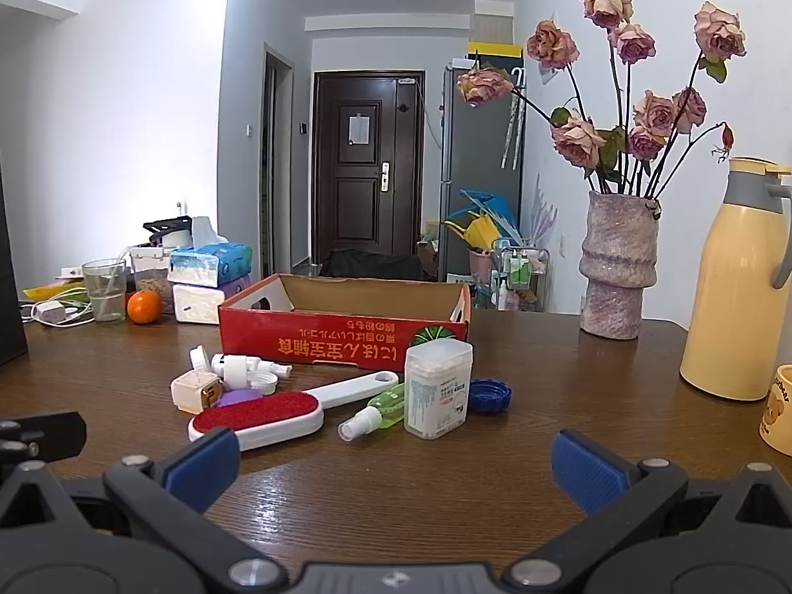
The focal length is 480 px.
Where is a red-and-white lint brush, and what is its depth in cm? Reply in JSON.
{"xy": [261, 418], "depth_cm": 41.9}
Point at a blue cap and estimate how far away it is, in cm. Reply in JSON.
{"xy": [490, 395], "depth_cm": 50.6}
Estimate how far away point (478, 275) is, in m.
3.005
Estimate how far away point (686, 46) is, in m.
0.831
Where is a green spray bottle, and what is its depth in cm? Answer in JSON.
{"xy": [374, 415], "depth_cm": 44.7}
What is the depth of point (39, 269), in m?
3.097
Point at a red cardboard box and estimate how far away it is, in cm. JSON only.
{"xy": [345, 347], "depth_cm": 59.9}
